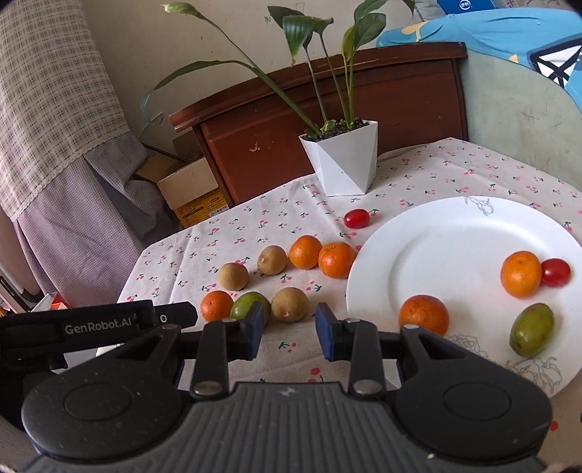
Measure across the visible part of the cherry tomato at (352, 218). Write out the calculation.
Physical size ≈ 2.7 cm
Edges: (343, 218), (369, 218)
Size in pixels = 369 - 343 = 26 px
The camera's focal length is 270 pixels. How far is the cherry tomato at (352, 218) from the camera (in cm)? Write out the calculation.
Depth = focal length · physical size / size in pixels = 270 · 2.7 / 26 = 28.0 cm
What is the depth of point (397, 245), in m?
0.216
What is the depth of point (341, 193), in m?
0.350
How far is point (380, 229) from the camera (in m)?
0.233
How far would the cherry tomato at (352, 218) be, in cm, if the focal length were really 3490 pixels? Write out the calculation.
Depth = focal length · physical size / size in pixels = 3490 · 2.7 / 26 = 362.4 cm
